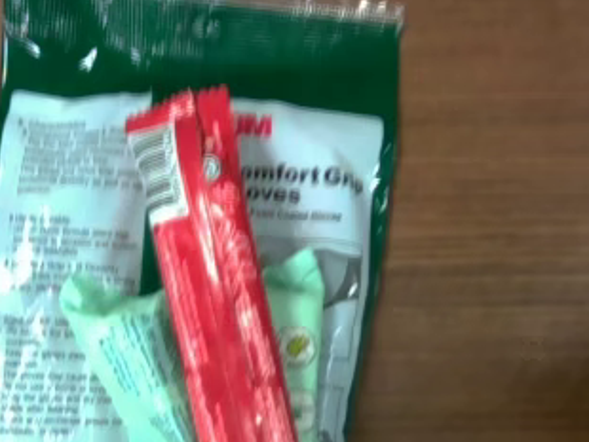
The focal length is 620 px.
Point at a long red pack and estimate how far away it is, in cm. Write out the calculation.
Location: (181, 135)
Opposite edges: (185, 377), (278, 358)
Apparent size = √((278 - 185)² + (377 - 358)²) = 95 px
Physical size ≈ 2.6 cm
Distance from the camera = focal length × physical size / apparent size = 620 × 2.6 / 95 = 17.0 cm
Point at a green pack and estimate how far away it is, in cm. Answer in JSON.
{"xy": [116, 40], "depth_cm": 22.0}
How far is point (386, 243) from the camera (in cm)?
22.3
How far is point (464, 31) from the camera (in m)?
0.230
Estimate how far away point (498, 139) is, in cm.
22.7
